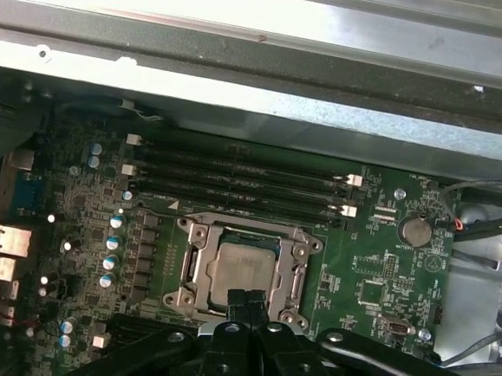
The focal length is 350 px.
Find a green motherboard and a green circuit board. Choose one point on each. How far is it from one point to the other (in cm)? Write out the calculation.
Green motherboard: pixel (129, 183), depth ≈ 22.3 cm
Green circuit board: pixel (368, 280), depth ≈ 24.1 cm
Difference in the image plane ≈ 17.7 cm
Depth difference = 24.1 − 22.3 = 1.8 cm
Distance = √(difference in the image plane² + depth difference²) = √(17.7² + 1.8²) = 17.8 cm
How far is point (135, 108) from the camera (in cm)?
20.6
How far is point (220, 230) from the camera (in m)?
0.23
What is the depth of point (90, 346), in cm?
23.5
